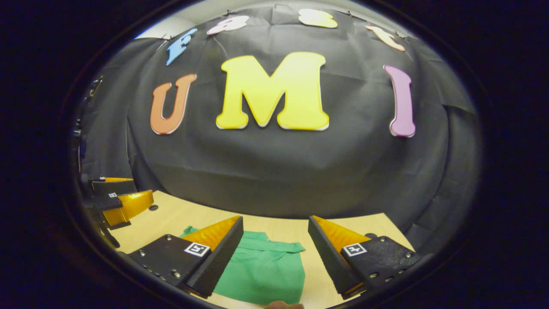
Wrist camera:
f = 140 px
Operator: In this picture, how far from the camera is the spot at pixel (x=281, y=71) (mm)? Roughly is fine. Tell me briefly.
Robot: 359 millimeters or so.
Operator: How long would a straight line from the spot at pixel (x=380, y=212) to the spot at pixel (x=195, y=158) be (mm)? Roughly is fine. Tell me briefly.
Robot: 783 millimeters
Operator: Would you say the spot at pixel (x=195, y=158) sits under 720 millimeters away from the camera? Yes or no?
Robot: Yes.
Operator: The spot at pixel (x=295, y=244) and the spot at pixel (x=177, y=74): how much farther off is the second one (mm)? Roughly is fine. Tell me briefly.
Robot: 73 millimeters farther.
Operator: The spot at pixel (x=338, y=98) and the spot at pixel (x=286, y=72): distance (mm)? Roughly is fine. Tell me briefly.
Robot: I get 187 millimeters.
